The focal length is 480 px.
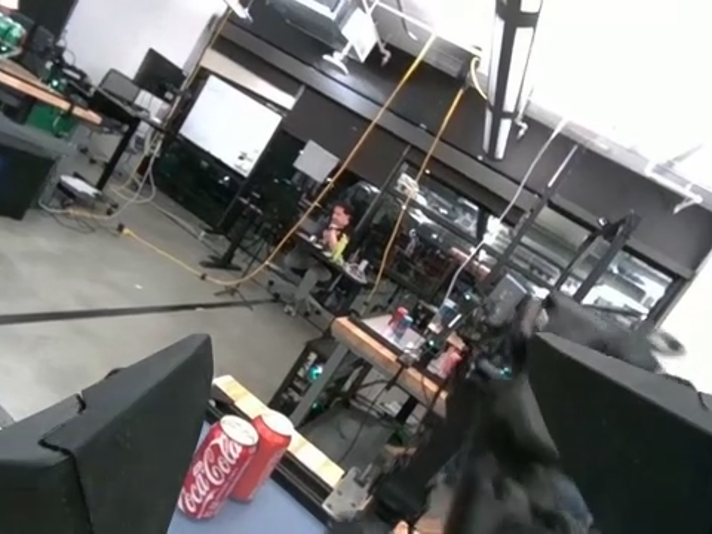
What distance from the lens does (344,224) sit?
182.45 inches

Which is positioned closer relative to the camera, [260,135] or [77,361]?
[77,361]

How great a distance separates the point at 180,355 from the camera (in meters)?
0.09

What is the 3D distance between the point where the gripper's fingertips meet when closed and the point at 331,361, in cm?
217.2

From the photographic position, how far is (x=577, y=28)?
314.0cm

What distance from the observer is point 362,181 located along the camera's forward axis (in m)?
4.68

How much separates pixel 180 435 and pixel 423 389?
6.846 feet

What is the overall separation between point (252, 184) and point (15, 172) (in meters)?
2.16

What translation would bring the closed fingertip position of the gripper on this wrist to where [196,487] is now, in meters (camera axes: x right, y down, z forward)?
(-0.209, 0.264, 0.492)

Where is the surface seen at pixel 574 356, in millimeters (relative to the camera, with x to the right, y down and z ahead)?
(41, 17, 93)

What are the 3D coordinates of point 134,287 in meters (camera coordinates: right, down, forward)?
(-1.611, 0.146, 3.385)

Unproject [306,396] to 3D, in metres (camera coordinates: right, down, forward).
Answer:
(-0.240, 0.619, 2.276)

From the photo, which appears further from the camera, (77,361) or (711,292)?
(711,292)

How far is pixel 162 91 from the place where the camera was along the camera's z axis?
12.348 ft

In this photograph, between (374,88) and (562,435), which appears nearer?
(562,435)

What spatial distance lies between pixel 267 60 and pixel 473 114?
218.4 cm

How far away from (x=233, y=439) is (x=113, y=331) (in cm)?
243.0

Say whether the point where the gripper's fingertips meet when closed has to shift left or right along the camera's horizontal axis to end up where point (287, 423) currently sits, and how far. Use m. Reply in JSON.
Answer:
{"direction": "left", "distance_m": 0.108}

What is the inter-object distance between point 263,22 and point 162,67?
1779mm

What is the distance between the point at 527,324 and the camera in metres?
0.34

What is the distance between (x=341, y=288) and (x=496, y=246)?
1.56 metres

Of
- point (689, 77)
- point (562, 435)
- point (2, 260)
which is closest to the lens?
point (562, 435)

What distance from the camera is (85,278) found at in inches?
120.29

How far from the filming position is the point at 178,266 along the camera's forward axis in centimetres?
439.0

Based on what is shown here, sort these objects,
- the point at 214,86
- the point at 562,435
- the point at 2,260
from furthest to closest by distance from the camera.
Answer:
the point at 214,86
the point at 2,260
the point at 562,435

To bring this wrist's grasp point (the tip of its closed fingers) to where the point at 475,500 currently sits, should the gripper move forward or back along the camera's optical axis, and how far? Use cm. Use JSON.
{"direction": "forward", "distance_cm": 18.1}

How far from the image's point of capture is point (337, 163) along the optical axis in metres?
4.70
